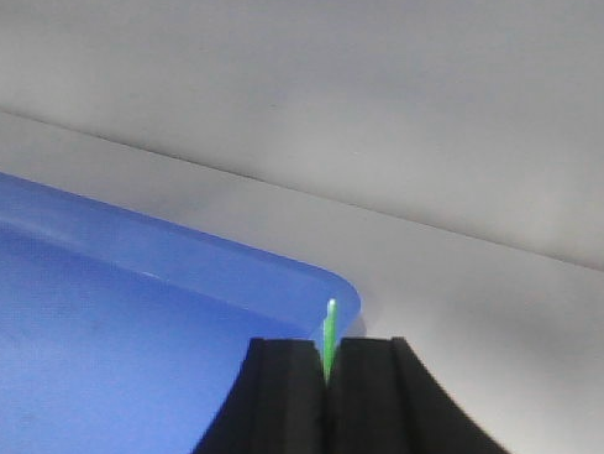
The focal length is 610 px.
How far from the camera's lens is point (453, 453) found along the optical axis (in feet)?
0.256

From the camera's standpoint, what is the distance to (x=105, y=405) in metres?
0.285

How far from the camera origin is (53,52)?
638 mm

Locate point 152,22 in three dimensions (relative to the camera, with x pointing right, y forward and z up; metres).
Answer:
(-0.139, 0.576, 0.190)

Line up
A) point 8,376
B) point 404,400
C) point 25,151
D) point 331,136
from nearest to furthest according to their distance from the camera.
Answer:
point 404,400, point 8,376, point 331,136, point 25,151

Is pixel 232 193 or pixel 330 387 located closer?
pixel 330 387

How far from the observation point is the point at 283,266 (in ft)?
1.184

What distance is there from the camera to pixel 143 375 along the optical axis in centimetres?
30.7

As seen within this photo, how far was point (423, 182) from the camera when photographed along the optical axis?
514 mm

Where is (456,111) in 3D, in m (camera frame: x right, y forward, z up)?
(0.123, 0.482, 0.092)

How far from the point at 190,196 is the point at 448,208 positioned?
219 millimetres

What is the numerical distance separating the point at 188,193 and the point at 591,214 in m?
0.327

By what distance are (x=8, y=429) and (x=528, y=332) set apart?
0.953 ft

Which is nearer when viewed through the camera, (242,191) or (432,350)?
(432,350)

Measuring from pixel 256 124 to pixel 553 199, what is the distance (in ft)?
0.876

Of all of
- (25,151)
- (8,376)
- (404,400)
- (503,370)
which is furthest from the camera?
(25,151)

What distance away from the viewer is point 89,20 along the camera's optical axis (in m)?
0.605

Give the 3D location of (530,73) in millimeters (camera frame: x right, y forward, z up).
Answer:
(170, 449, 114)

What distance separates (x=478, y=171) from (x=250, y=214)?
0.189m

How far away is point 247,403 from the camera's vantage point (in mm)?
97

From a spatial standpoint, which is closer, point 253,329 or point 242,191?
point 253,329

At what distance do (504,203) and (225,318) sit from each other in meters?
0.258

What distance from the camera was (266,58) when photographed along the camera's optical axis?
538 mm
